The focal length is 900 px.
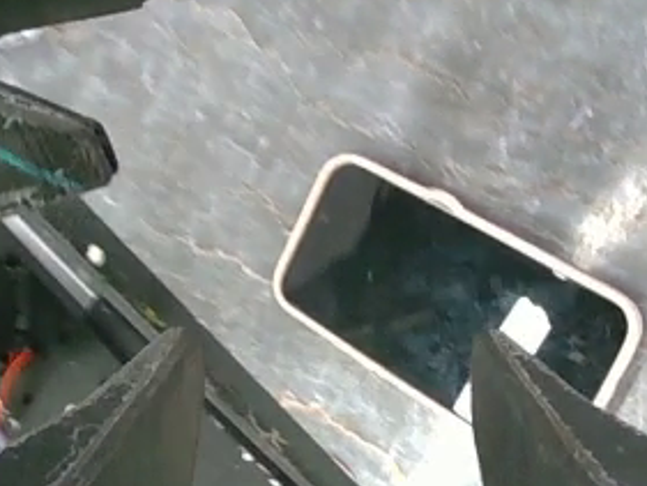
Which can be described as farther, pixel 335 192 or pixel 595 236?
pixel 335 192

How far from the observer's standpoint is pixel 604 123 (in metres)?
0.345

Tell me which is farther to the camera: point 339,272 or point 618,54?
point 339,272

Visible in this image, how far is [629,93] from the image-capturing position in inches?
13.42

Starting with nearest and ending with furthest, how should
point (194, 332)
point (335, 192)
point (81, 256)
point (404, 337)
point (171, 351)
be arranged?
point (171, 351)
point (404, 337)
point (335, 192)
point (194, 332)
point (81, 256)

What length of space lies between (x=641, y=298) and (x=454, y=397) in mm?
81

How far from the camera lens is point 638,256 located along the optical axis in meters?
0.333

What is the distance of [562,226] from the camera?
35.0 cm

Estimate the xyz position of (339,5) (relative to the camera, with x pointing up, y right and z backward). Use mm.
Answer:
(110, 8, -414)

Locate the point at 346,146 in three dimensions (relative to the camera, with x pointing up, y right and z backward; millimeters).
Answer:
(44, 10, -405)

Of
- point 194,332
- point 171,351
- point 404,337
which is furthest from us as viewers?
point 194,332

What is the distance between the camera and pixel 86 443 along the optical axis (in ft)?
0.320

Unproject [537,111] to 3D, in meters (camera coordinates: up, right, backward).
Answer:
(0.053, 0.086, -0.359)

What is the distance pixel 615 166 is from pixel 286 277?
5.87 inches

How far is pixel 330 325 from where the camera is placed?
0.388 meters

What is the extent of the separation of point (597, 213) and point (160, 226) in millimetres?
221

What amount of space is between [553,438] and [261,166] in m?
0.341

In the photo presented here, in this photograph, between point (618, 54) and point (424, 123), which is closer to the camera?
point (618, 54)

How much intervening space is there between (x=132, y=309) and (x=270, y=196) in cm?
10.1

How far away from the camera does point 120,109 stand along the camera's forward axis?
0.481 m

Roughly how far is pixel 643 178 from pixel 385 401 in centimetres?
14.0

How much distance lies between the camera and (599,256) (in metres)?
0.341

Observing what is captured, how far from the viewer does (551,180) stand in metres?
0.354
